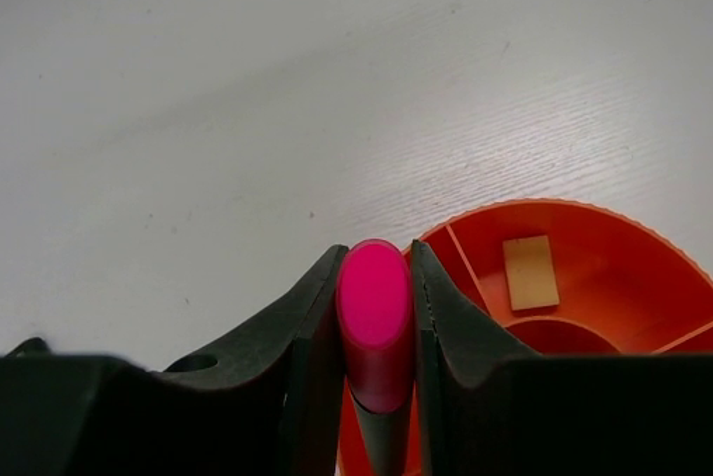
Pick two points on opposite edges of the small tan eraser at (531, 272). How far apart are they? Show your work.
Real span ≈ 2.1 cm
Edges: (507, 276), (553, 269)
Apparent span = sqrt((553 - 507)^2 + (276 - 269)^2) = 47 px
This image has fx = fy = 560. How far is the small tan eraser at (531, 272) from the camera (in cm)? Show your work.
Distance from the camera = focal length * real span / apparent span = 560 * 2.1 / 47 = 25.0 cm
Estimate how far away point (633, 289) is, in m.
0.25
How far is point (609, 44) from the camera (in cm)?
32.0
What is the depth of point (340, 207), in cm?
31.8
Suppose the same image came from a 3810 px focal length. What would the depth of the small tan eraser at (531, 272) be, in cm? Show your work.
Distance from the camera = focal length * real span / apparent span = 3810 * 2.1 / 47 = 170.2 cm
